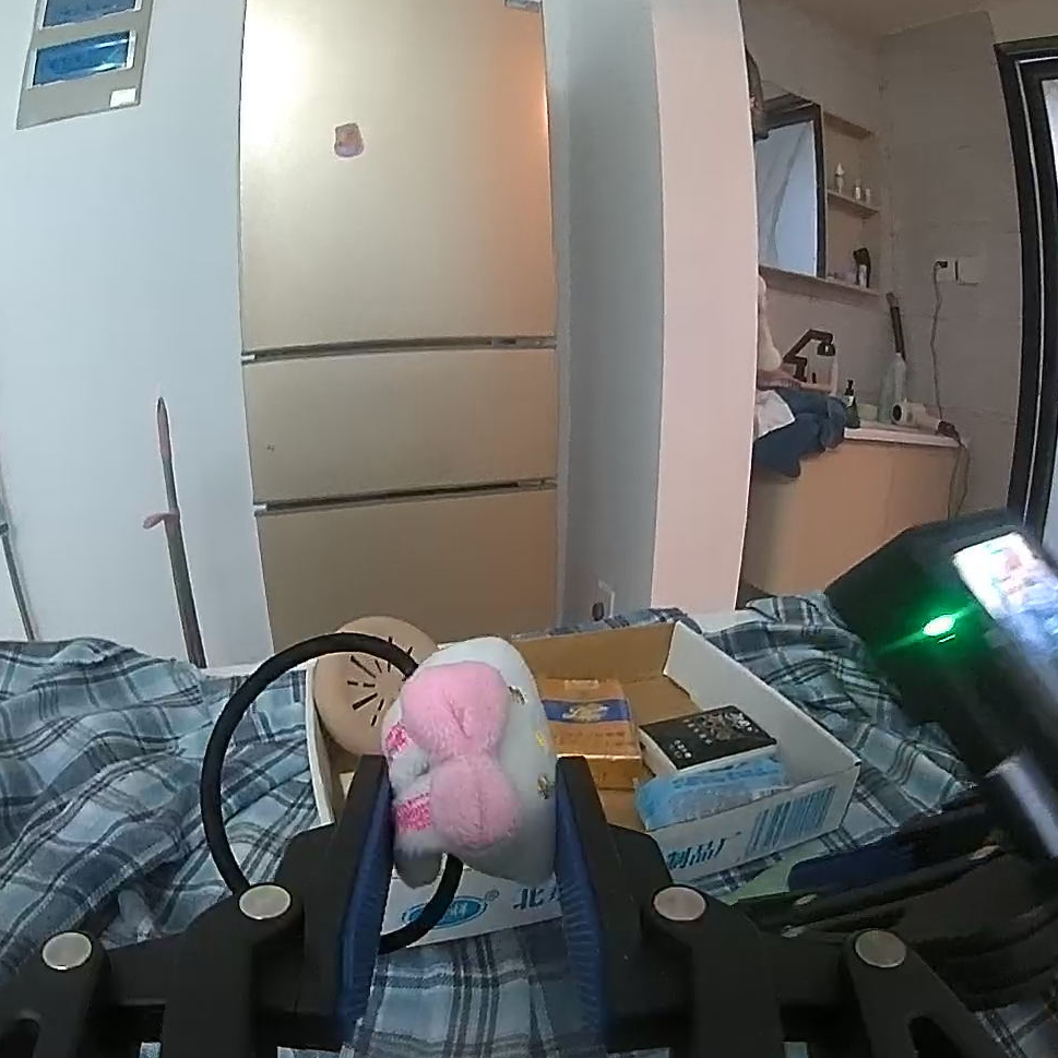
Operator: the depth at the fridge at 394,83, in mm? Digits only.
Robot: 842
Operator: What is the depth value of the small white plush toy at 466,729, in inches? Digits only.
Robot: 4.3
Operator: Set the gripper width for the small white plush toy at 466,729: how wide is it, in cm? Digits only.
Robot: 2.9
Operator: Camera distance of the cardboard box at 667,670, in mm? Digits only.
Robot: 434
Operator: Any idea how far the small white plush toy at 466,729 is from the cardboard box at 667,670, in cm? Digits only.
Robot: 35.2
